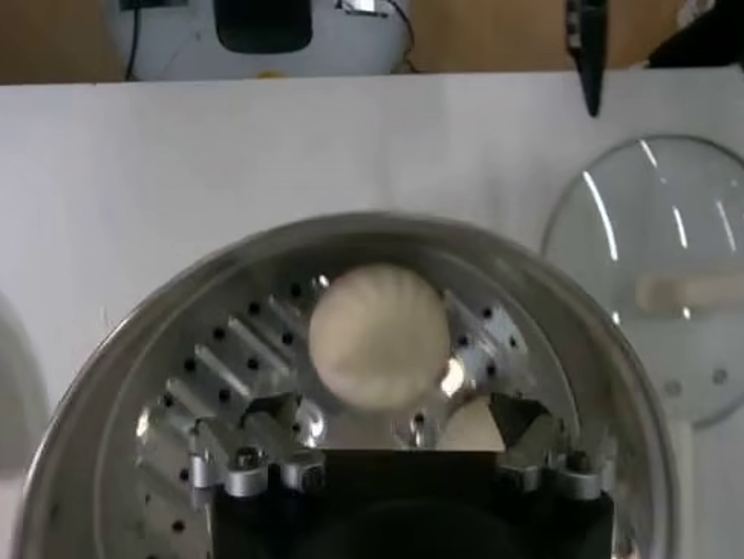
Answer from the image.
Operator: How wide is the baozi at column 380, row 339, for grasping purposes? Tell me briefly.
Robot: Something like 7.3 cm.
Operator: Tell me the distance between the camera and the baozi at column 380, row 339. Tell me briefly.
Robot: Around 24.6 cm.
